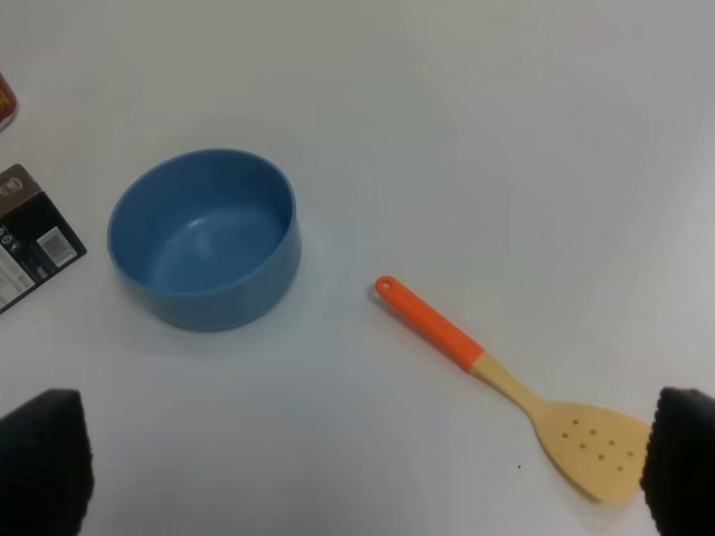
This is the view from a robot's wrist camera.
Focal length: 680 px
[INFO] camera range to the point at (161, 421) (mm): 393
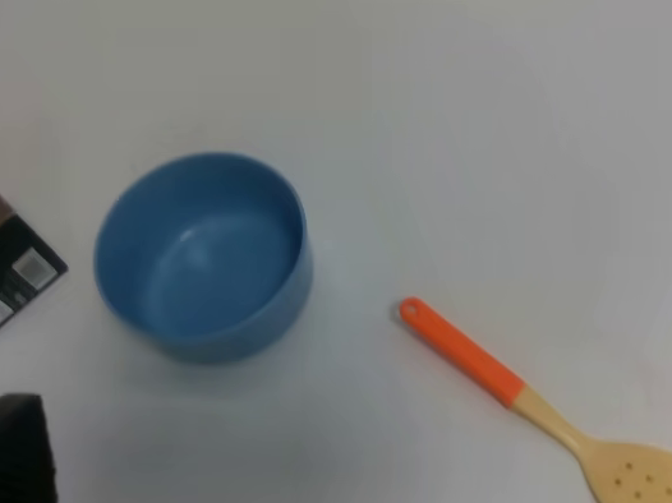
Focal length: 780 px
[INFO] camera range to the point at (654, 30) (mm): 513
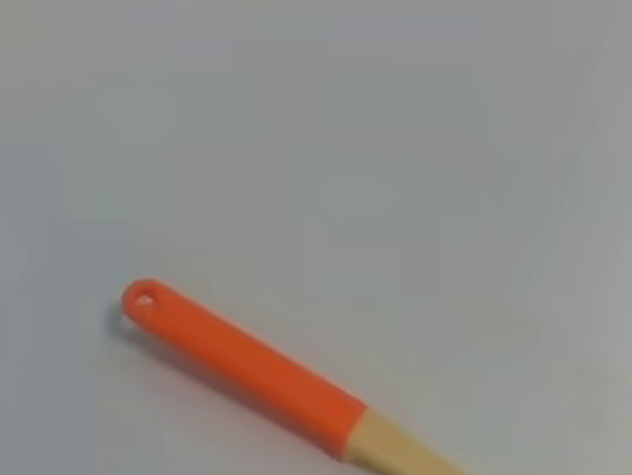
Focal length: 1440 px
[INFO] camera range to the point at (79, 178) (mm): 461
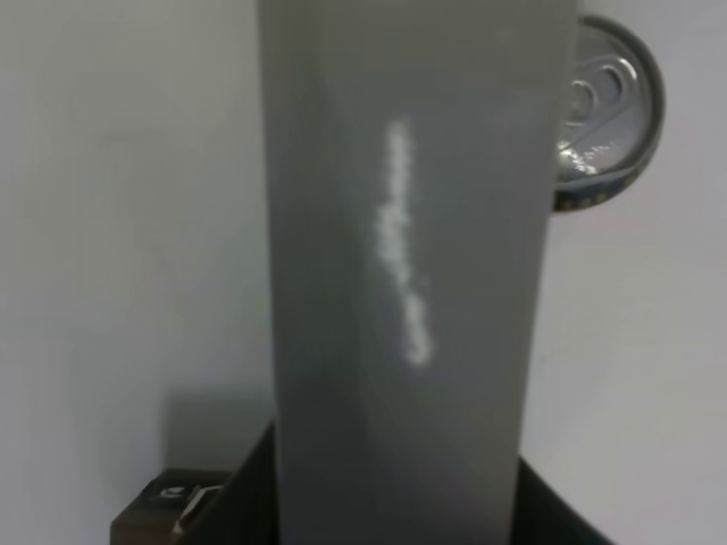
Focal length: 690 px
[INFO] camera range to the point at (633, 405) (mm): 323
